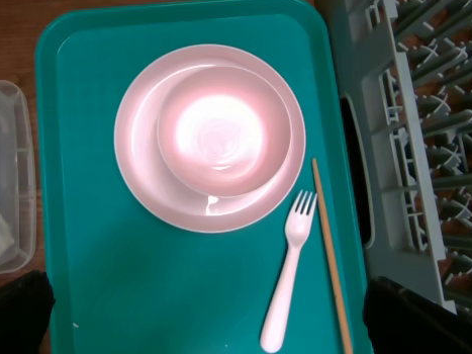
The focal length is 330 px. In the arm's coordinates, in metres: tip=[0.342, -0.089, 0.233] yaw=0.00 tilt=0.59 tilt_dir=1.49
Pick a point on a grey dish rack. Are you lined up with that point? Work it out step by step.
Grey dish rack: pixel (432, 46)
Where the gripper would land: (194, 238)
Offset right in the image ≈ 0.233 m
Offset up in the image ≈ 0.190 m
Image right, in the arm's axes = (cos(yaw), sin(yaw)) = (cos(0.00), sin(0.00)) = (1.000, 0.000)
Image up, in the arm's axes = (-sin(yaw), cos(yaw)) = (0.000, 1.000)
Move = offset right · image right + offset up · image up = 0.233 · (1.000, 0.000) + 0.190 · (0.000, 1.000) = (0.233, 0.190) m
Goal = tip + move = (0.342, -0.089) + (0.233, 0.190) = (0.575, 0.101) m
Distance to move = √(0.233² + 0.190²) = 0.301 m
Lined up (within 0.02 m)? 0.301 ≥ 0.02, so no
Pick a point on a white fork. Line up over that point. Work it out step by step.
White fork: pixel (301, 213)
Where the gripper would land: (194, 238)
Offset right in the image ≈ 0.106 m
Offset up in the image ≈ 0.024 m
Image right, in the arm's axes = (cos(yaw), sin(yaw)) = (cos(0.00), sin(0.00)) = (1.000, 0.000)
Image up, in the arm's axes = (-sin(yaw), cos(yaw)) = (0.000, 1.000)
Move = offset right · image right + offset up · image up = 0.106 · (1.000, 0.000) + 0.024 · (0.000, 1.000) = (0.106, 0.024) m
Goal = tip + move = (0.342, -0.089) + (0.106, 0.024) = (0.448, -0.065) m
Distance to move = √(0.106² + 0.024²) = 0.109 m
Lined up before the move (within 0.02 m)? 0.109 ≥ 0.02, so no
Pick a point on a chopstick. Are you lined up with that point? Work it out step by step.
Chopstick: pixel (344, 327)
Where the gripper would land: (194, 238)
Offset right in the image ≈ 0.142 m
Offset up in the image ≈ -0.082 m
Image right, in the arm's axes = (cos(yaw), sin(yaw)) = (cos(0.00), sin(0.00)) = (1.000, 0.000)
Image up, in the arm's axes = (-sin(yaw), cos(yaw)) = (0.000, 1.000)
Move = offset right · image right + offset up · image up = 0.142 · (1.000, 0.000) + (-0.082) · (0.000, 1.000) = (0.142, -0.082) m
Goal = tip + move = (0.342, -0.089) + (0.142, -0.082) = (0.484, -0.171) m
Distance to move = √(0.142² + (-0.082)²) = 0.164 m
Lined up (within 0.02 m)? 0.164 ≥ 0.02, so no
